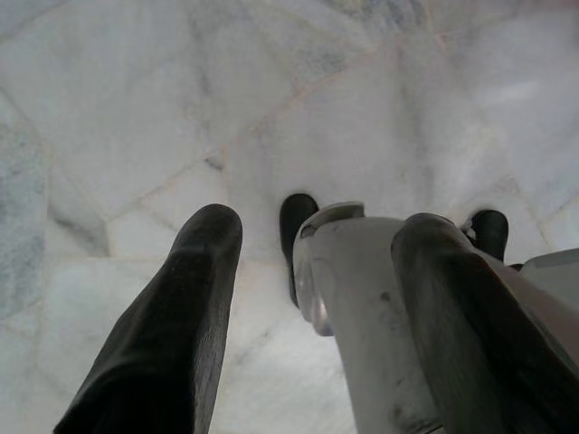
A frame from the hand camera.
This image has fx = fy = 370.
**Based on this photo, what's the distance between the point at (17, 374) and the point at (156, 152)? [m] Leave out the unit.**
0.440

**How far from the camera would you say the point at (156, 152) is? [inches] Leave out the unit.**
23.8

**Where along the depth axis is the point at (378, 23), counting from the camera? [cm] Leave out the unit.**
60.6

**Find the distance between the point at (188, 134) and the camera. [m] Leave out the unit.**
0.604

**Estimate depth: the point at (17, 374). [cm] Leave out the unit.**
61.4

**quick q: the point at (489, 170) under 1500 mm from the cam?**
Yes.

